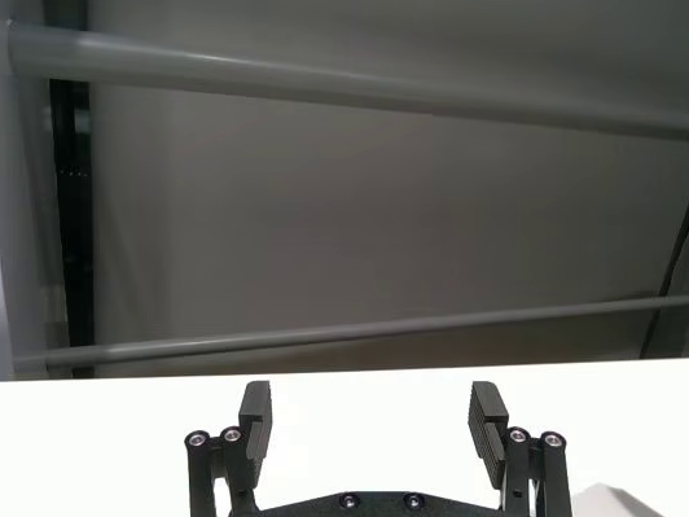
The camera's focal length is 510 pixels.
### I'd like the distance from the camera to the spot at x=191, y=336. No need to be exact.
87 cm

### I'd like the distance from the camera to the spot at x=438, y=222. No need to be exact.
97 cm

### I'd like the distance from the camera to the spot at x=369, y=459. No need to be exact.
34 cm

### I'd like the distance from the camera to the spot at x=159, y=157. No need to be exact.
75 cm

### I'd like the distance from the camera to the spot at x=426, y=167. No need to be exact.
92 cm

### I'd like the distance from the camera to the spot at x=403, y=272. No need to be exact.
98 cm

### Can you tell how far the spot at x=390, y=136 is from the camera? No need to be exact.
87 cm

